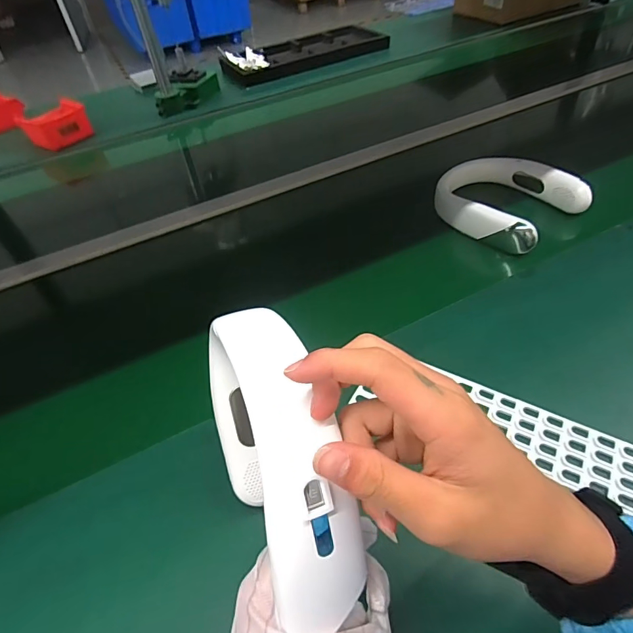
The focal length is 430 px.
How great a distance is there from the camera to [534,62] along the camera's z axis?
60.19 inches

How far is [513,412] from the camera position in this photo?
1.469ft

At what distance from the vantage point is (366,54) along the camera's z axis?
1.297 meters

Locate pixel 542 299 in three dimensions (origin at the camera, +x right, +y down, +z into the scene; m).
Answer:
(0.283, -0.021, 0.537)

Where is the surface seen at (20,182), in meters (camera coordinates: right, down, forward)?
(-0.689, -0.312, 0.994)

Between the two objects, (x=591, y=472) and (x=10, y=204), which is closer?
(x=591, y=472)

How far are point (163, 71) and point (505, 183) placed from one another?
840mm

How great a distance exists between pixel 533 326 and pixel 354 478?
0.437 metres

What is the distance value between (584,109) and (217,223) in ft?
6.235

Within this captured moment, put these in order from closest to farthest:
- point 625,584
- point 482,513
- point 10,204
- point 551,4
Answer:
point 482,513 < point 625,584 < point 10,204 < point 551,4

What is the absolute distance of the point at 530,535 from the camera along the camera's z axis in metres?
0.182

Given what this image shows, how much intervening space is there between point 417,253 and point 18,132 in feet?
3.461

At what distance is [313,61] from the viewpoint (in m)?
1.226

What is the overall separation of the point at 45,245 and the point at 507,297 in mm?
1093

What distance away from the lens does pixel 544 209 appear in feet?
2.363

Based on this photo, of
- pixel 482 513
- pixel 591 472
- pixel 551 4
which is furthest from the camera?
pixel 551 4

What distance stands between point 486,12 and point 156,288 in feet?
4.768

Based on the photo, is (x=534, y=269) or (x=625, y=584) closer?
(x=625, y=584)

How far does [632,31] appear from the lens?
6.165ft

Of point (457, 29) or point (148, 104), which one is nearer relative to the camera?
point (148, 104)

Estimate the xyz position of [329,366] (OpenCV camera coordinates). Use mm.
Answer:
(6, 21, 184)

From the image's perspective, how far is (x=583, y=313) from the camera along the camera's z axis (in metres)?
0.520

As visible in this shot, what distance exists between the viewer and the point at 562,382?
1.620 feet
